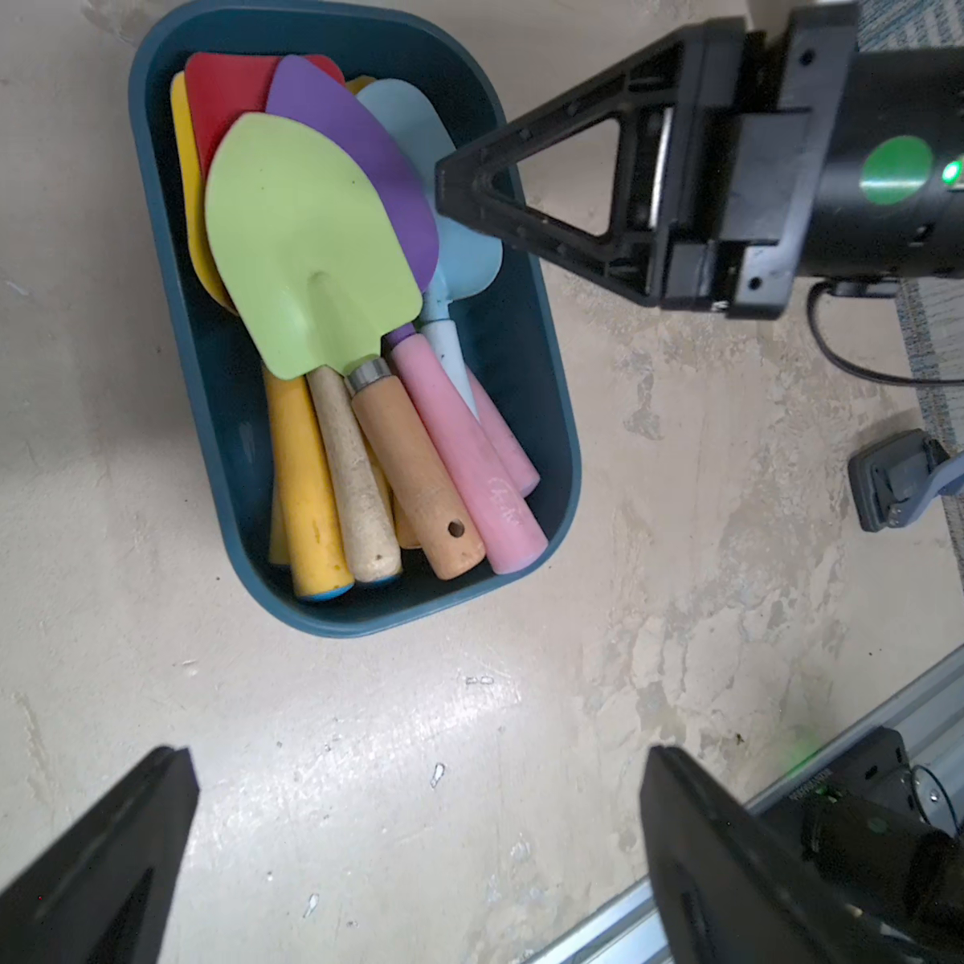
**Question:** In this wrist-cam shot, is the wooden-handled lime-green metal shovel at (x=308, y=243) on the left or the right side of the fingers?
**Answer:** left

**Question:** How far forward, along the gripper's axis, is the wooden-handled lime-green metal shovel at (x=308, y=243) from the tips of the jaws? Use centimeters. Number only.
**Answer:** 17.3

